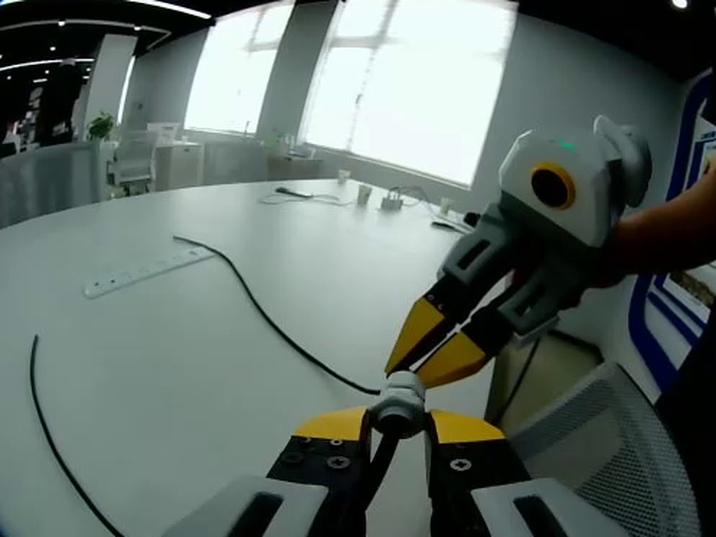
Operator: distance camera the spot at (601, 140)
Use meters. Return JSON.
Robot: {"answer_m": 0.119}
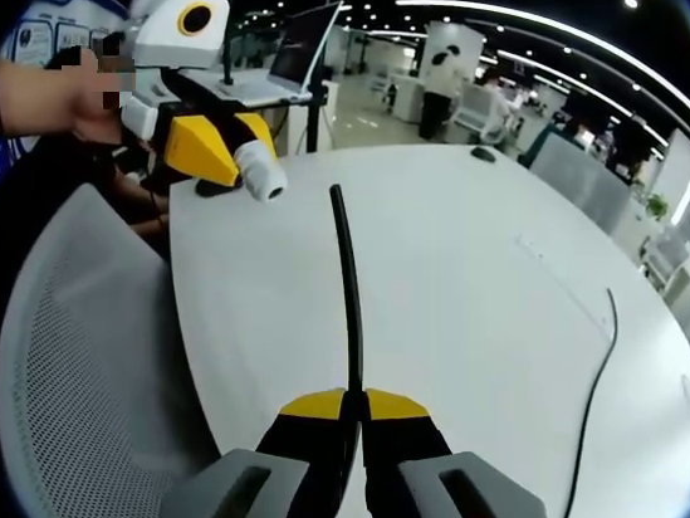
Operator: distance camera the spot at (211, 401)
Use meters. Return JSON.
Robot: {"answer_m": 0.203}
